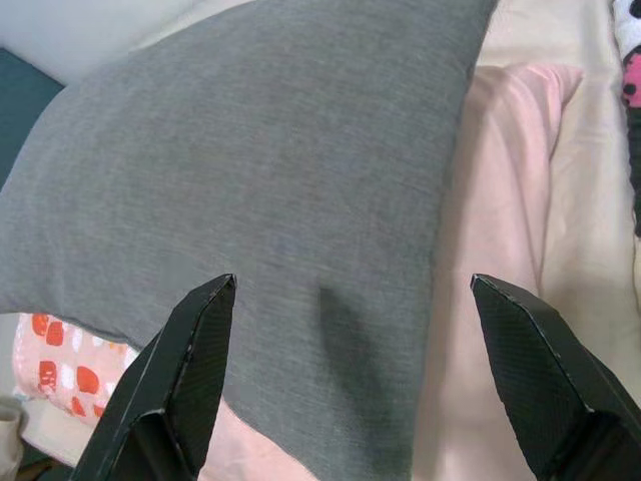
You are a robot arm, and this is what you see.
### Which has the larger depth value, the surface at (136, 407) or the surface at (198, 107)?
Ranking the surface at (136, 407) and the surface at (198, 107) by depth, the farther comes out as the surface at (198, 107).

### camera to the surface at (270, 349) distance pls
By my estimate, the surface at (270, 349) is 0.153 m from the camera.

### From the surface at (288, 319), how far is the surface at (436, 203)?
The straight-line distance between the surface at (288, 319) and the surface at (436, 203) is 0.076 m.

### From where this photo was taken, how far away is the surface at (434, 108)?
The surface at (434, 108) has a depth from the camera of 0.180 m.

### Please estimate how far the surface at (136, 407) lies from the surface at (198, 107).
The vector from the surface at (136, 407) to the surface at (198, 107) has a length of 0.157 m.

### Determine the distance from the surface at (434, 108) to the surface at (270, 349).
In the real scene, the surface at (434, 108) and the surface at (270, 349) are separated by 0.124 m, point to point.

